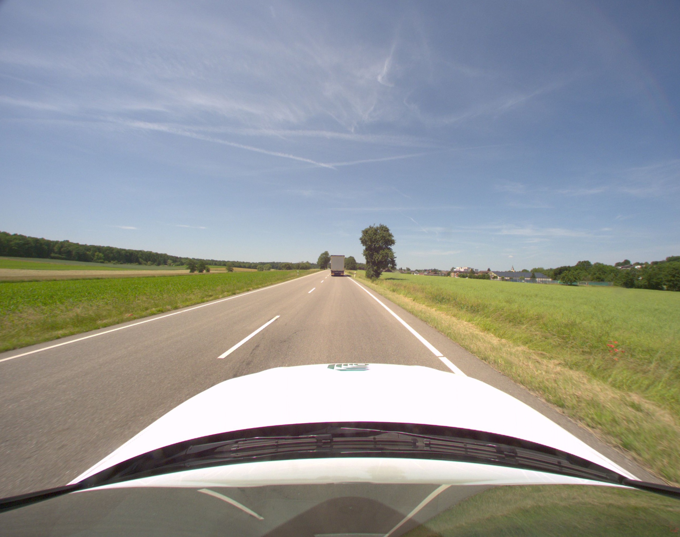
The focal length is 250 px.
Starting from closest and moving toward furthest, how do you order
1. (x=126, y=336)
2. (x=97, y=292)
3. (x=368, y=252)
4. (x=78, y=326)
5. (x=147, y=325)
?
(x=126, y=336)
(x=147, y=325)
(x=78, y=326)
(x=97, y=292)
(x=368, y=252)

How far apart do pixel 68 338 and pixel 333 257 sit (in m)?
41.3

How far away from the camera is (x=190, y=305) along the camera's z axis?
11.1 m

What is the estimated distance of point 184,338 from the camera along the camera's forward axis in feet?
18.8

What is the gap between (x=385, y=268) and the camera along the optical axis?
157 feet

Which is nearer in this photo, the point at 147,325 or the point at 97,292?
the point at 147,325

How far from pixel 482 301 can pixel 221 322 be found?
12.5 m

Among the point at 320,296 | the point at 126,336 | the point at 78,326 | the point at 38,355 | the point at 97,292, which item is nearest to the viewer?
the point at 38,355

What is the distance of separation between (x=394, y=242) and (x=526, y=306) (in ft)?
107

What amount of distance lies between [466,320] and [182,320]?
9286 mm

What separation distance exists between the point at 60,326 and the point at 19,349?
10.1 ft

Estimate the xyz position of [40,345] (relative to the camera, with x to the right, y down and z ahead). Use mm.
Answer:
(-6444, 1637, 5380)

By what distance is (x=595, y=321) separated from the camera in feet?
27.5

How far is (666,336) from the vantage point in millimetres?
6376

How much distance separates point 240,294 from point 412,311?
36.5 feet

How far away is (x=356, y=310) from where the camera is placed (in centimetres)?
923

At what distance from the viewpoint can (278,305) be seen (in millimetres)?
10963

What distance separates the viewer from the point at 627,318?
1014 centimetres

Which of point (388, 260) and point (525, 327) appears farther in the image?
point (388, 260)

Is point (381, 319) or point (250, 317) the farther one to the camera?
point (250, 317)

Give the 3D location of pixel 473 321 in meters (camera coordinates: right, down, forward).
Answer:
(4.37, 1.81, 8.64)

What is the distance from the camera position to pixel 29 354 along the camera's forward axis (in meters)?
4.84

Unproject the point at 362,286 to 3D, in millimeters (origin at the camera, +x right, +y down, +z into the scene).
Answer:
(1428, 1621, 21020)
